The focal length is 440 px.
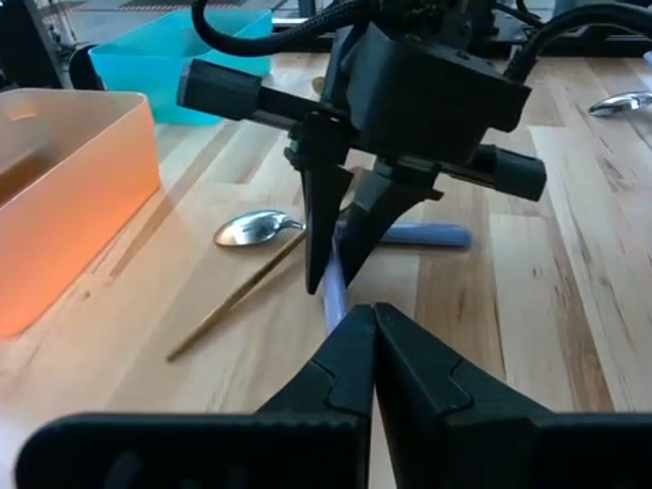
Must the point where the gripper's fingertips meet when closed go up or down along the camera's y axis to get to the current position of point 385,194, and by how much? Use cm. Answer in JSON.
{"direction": "up", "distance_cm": 4.4}

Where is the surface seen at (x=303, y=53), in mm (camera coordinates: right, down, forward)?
(-30, -254, 589)

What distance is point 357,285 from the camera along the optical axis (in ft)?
0.825

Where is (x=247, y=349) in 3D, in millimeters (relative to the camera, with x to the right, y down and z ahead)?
(-39, 53, 221)

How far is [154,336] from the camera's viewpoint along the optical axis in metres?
0.232

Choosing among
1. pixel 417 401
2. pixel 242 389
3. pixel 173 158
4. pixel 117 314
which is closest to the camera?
pixel 417 401

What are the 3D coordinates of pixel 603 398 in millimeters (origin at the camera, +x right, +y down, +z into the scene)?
(122, 68, 188)

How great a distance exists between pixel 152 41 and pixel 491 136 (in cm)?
38.3

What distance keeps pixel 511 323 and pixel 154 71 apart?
1.213ft

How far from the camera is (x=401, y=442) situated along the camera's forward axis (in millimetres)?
78

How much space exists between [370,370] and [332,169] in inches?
5.89

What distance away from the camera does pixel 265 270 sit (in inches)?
10.31

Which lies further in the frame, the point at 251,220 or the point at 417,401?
the point at 251,220

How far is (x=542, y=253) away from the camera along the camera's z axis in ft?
0.865

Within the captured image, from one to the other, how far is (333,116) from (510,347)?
0.460ft

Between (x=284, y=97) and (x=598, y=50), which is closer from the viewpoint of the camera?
(x=284, y=97)

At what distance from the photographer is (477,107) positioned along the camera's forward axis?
0.158 m

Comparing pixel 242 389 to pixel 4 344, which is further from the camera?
pixel 4 344

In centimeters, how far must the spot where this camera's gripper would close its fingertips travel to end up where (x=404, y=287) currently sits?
14.3

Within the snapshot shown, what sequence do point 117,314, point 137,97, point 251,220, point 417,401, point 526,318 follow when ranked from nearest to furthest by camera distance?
point 417,401 → point 526,318 → point 117,314 → point 251,220 → point 137,97

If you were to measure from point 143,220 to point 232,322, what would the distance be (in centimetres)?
12.5

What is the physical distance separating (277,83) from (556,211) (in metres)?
0.344

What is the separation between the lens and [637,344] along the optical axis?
0.208 m

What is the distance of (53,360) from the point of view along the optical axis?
0.223 m

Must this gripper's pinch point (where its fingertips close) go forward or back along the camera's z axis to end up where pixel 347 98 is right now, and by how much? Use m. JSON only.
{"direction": "forward", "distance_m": 0.076}

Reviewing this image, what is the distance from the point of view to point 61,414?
0.651 feet

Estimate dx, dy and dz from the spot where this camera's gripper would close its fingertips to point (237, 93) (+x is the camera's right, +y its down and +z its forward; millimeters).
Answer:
(-51, -85, 81)
